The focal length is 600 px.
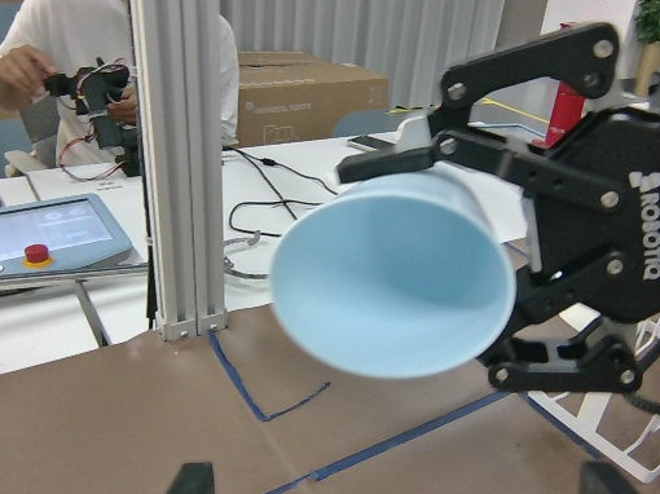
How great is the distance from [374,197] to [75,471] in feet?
1.261

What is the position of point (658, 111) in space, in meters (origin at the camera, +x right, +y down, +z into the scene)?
(0.120, -0.050, 0.216)

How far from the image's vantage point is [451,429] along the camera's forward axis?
1.773ft

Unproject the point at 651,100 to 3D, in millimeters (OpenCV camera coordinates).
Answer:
(124, -57, 227)

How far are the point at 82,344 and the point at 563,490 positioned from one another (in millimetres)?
549

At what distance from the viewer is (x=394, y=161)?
0.814ft

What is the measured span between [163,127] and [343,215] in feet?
1.091

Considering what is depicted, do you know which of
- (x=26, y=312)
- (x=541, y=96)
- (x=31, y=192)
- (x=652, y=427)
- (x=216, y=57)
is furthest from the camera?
(x=31, y=192)

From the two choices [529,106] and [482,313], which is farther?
[529,106]

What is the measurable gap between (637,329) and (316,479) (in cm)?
31.8

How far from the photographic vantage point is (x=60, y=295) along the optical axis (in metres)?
0.808

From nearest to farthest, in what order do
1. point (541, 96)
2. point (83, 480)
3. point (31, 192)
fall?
point (541, 96) → point (83, 480) → point (31, 192)

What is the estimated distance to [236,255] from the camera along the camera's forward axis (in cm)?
94.0

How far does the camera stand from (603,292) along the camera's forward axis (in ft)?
0.757

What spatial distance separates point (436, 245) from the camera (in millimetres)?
224

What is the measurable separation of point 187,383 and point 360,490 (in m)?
0.195

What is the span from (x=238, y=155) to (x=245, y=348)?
0.773 metres

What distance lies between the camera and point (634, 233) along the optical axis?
0.223 meters

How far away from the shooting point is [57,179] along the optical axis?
114.2 cm

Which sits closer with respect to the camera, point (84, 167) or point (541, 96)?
point (541, 96)

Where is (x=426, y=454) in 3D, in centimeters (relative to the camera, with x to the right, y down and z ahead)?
(8.3, 17.9, 51.2)

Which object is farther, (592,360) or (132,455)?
(132,455)

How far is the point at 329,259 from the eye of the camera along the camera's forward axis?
226 mm
